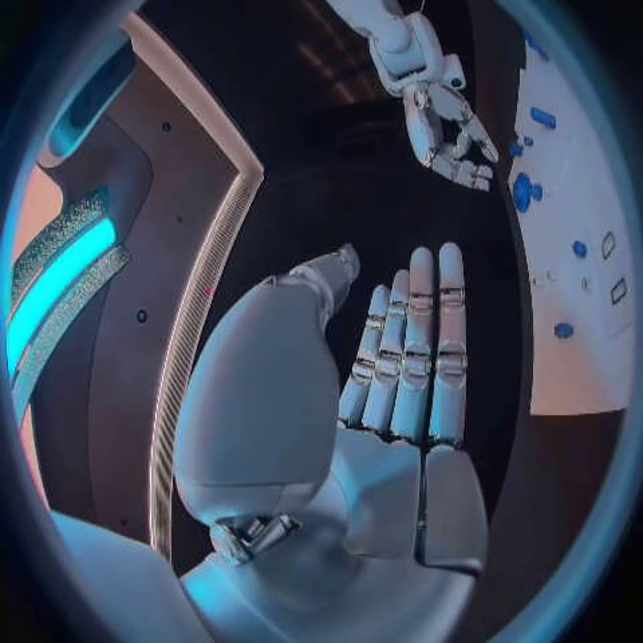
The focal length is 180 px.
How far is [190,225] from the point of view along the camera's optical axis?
110.1cm

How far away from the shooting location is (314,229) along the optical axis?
3.235 ft

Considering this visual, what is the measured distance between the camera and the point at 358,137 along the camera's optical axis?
1.11 m

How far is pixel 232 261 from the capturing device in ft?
4.21

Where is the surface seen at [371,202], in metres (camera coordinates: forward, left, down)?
(0.864, -0.246, -0.503)

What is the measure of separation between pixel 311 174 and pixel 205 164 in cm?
95.5

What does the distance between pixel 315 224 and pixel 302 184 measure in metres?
0.45

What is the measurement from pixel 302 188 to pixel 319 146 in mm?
474

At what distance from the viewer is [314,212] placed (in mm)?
1035

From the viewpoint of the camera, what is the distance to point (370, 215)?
844mm

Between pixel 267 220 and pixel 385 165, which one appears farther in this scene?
pixel 267 220

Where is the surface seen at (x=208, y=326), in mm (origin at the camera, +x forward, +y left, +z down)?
(1128, 834, 29)

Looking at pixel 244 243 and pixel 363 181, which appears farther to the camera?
pixel 244 243

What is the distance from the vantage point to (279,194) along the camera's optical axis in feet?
4.29

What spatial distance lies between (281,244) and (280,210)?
30.4 centimetres

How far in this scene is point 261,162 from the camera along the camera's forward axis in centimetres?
161.7

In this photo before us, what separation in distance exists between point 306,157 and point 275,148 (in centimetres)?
43.7

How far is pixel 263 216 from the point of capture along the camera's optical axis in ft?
4.28

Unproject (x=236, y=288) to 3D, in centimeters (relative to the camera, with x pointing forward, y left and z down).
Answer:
(113.3, 60.4, -17.7)

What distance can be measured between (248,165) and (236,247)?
794mm

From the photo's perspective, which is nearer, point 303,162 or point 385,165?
point 385,165
